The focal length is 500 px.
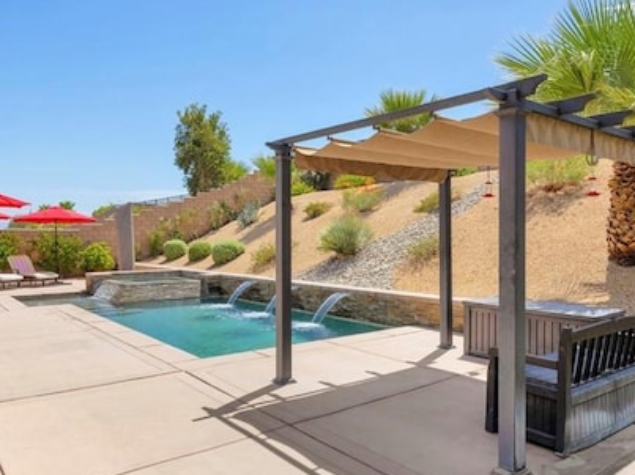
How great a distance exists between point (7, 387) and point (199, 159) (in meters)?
30.5

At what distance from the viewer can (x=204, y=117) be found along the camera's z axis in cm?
3535

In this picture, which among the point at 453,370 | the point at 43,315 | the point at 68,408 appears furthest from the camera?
the point at 43,315

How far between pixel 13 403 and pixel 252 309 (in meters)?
8.30

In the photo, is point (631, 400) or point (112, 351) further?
point (112, 351)

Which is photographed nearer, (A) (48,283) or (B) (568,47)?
(B) (568,47)

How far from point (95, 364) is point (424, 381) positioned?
4.18m

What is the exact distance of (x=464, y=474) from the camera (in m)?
3.43

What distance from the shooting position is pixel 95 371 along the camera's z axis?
20.1ft

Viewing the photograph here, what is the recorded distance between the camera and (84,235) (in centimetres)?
2022

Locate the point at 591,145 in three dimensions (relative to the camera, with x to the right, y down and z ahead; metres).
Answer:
(2.39, -0.80, 4.31)

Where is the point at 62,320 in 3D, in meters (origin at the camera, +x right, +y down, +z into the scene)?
(-4.96, 1.61, 9.78)

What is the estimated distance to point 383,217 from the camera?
17.8m

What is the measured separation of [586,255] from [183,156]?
29.7 m

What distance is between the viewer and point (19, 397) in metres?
5.18

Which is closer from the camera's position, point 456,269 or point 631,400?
point 631,400

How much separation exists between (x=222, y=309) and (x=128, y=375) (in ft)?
23.8

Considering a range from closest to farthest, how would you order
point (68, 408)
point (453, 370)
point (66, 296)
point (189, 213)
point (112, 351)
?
1. point (68, 408)
2. point (453, 370)
3. point (112, 351)
4. point (66, 296)
5. point (189, 213)

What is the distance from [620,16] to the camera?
684 cm

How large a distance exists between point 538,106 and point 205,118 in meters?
34.0

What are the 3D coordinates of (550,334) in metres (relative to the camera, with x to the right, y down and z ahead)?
(2.81, 1.17, 5.94)

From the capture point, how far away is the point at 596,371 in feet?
13.5

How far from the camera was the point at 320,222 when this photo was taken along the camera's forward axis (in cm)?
1982
